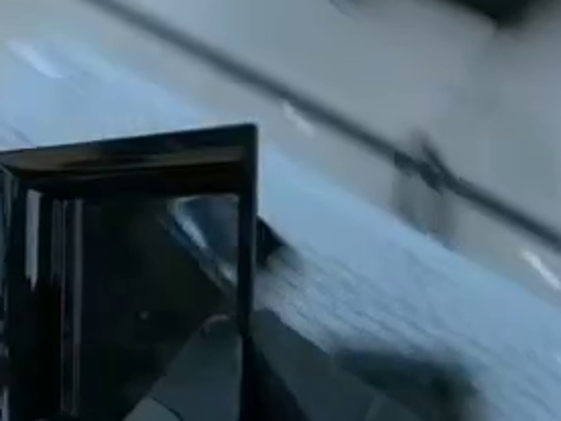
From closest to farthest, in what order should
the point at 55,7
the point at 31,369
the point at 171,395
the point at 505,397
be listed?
the point at 171,395 → the point at 31,369 → the point at 505,397 → the point at 55,7

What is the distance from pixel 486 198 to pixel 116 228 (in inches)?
67.35

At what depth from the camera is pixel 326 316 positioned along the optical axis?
0.923 ft

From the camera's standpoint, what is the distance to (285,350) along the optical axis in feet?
0.295

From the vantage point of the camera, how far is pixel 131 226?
0.411 ft

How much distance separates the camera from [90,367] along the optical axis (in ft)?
0.403

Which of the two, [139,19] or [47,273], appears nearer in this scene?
[47,273]

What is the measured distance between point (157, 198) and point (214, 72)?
1.771 meters

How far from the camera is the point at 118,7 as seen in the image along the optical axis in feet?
6.403

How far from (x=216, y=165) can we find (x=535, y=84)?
6.980ft

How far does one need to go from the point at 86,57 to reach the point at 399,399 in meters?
0.227

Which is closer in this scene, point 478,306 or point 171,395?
point 171,395

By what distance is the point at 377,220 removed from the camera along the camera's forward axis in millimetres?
322

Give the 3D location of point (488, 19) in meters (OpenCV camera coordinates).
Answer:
(0.648, -0.609, 2.247)

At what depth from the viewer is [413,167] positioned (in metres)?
1.764

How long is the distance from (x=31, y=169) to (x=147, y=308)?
1.31 inches

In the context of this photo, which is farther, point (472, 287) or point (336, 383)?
point (472, 287)

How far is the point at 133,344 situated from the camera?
0.394ft

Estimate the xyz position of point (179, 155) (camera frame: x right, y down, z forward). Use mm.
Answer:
(-17, -9, 107)

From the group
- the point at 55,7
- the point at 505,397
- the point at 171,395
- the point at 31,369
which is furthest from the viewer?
the point at 55,7

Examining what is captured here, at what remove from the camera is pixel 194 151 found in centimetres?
10.5

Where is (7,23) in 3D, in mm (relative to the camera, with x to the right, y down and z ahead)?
(-786, -541, 1798)

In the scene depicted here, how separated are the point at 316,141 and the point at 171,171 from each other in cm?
164.7
